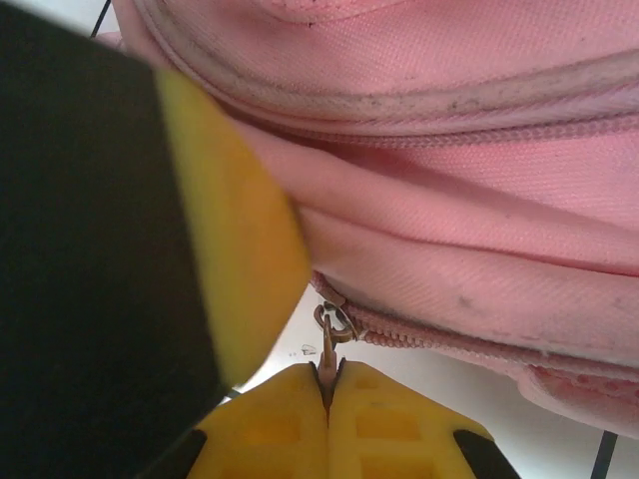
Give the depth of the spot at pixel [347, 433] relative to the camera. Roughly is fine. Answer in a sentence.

The z-distance from the camera to the spot at pixel [347, 433] is 6 centimeters.

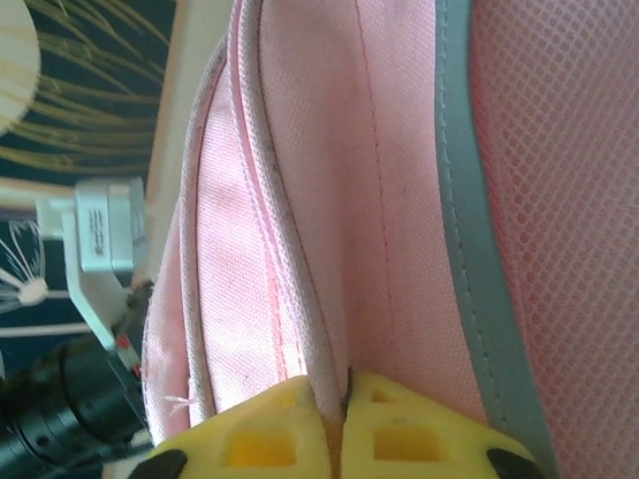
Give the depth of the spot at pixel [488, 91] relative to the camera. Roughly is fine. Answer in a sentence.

The z-distance from the camera to the spot at pixel [488, 91] is 9 centimeters.

